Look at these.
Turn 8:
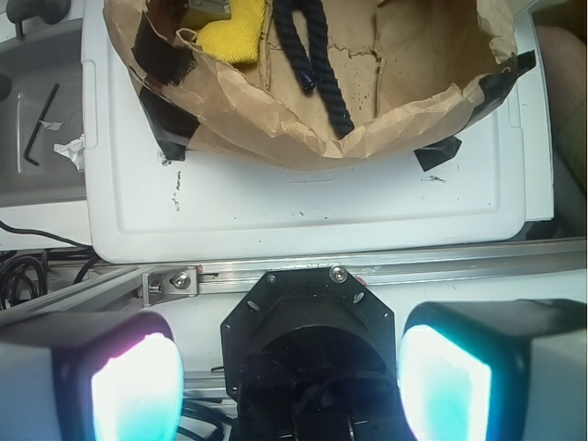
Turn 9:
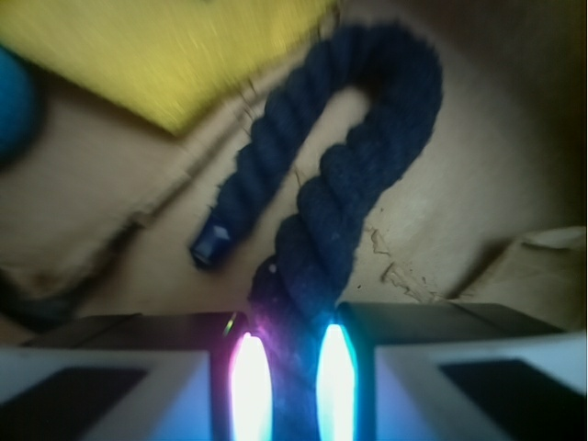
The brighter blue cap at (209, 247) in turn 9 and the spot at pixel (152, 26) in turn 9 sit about 7.0cm from each other.
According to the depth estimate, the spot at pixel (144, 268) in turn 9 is 10.0cm from the camera.
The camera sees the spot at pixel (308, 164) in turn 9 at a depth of 10.3cm.
